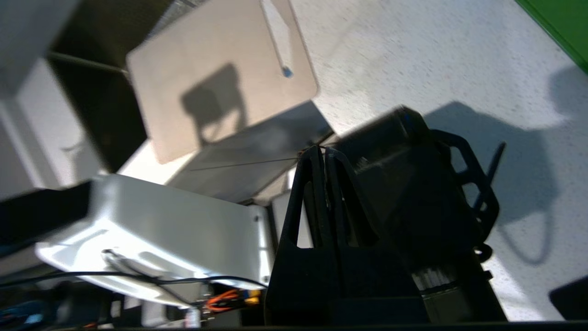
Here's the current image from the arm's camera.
d(the green board near (561, 23), the cream cutting board near (216, 73)) = 502 millimetres
pixel (45, 89) minus the green board near (561, 23) depth = 456 millimetres
pixel (294, 71) vs pixel (82, 204) nearer camera = pixel (82, 204)
